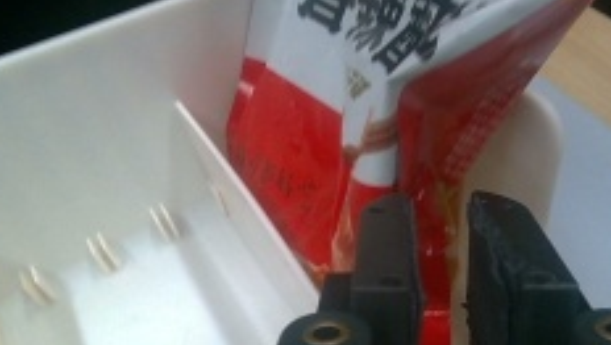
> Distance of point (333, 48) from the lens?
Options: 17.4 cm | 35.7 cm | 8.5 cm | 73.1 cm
17.4 cm
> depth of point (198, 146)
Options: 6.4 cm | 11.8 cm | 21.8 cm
21.8 cm
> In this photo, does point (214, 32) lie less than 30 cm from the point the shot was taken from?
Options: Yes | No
Yes
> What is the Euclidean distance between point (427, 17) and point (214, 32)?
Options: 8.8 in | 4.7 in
4.7 in
